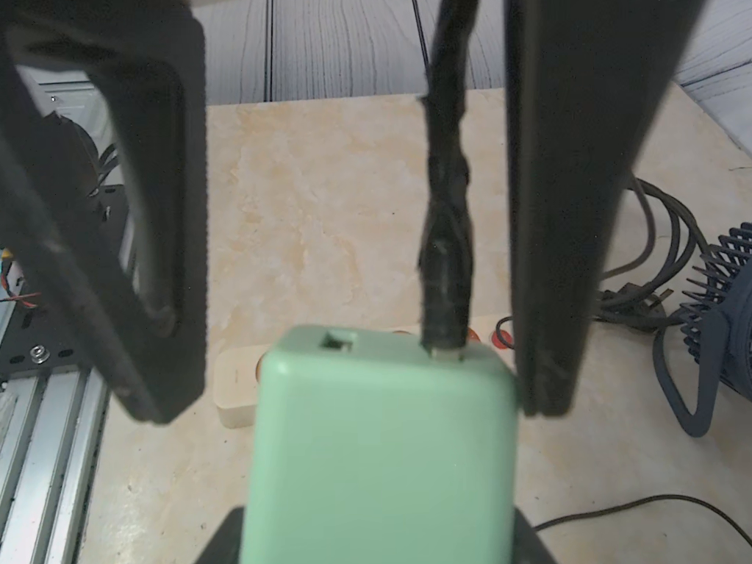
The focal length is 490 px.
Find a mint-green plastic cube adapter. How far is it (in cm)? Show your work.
Location: (383, 449)
Edges: (249, 482), (513, 495)
Size in pixels = √((513 − 249)² + (495 − 482)²) = 264 px
Actual size ≈ 3.9 cm
Depth = focal length × actual size ÷ size in pixels = 490 × 3.9 ÷ 264 = 7.2 cm
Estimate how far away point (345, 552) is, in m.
0.07
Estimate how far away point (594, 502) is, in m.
0.33
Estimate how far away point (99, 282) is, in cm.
7.0
